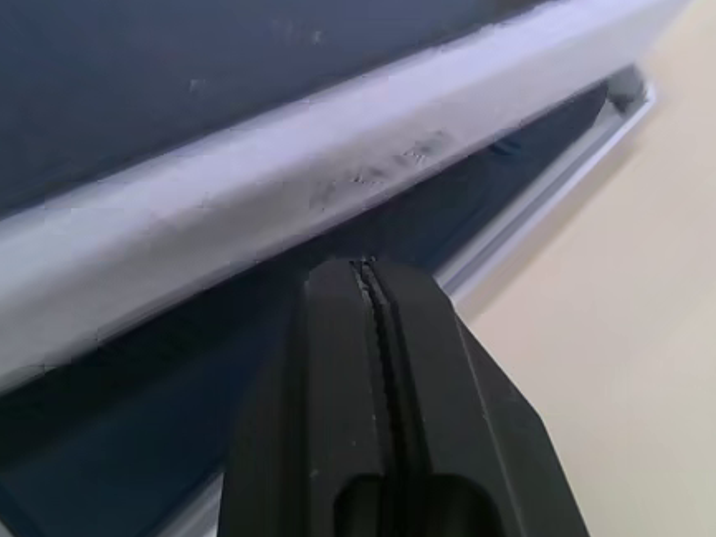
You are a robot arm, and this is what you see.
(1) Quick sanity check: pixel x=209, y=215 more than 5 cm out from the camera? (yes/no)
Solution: yes
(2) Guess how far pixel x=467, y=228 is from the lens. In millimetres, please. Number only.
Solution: 147
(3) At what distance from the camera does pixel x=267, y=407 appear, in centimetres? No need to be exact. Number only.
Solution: 7
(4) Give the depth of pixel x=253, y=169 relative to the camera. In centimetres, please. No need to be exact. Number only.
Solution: 9
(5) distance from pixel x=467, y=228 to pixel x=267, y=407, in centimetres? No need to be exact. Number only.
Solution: 9
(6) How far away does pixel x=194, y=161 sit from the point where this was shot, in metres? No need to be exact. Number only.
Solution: 0.08
